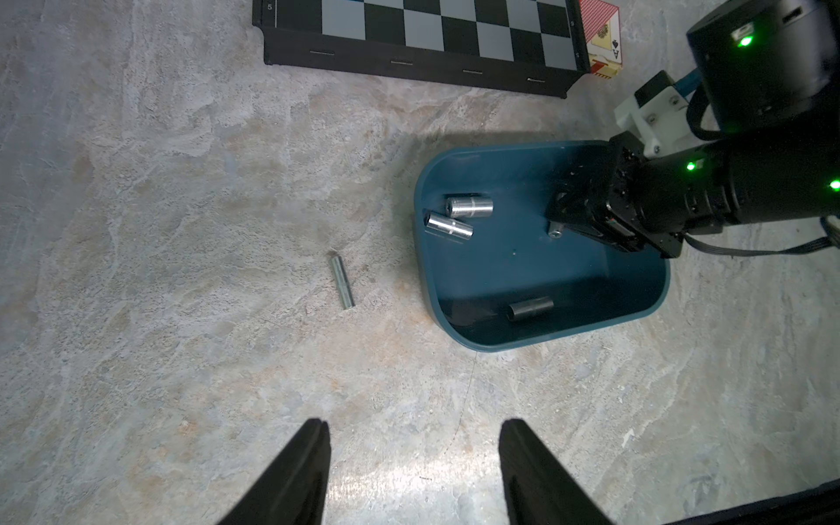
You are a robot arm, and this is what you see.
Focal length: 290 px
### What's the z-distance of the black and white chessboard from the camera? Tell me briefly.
Roughly 13.0 inches.

